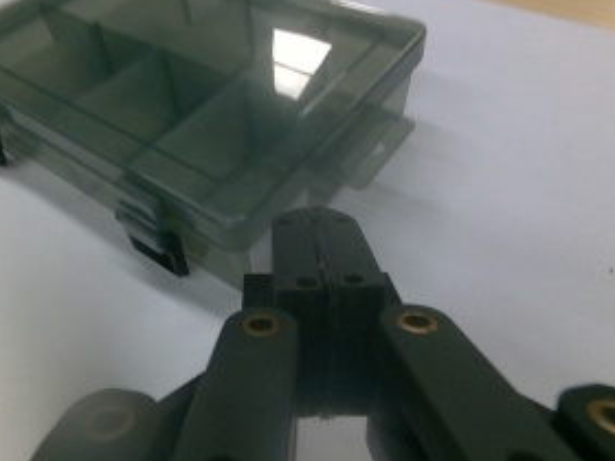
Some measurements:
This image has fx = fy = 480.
Give me the range from the camera to the spot at pixel 306,165. Use centimeters. Digits only.

16.0

Can you tell how much farther the camera is from the spot at pixel 442,172 than from the spot at pixel 163,128 (centimeters)? Digits only.

4.2

In this image, is the spot at pixel 497,53 over 67 centimetres away from the camera? Answer yes or no.

No.

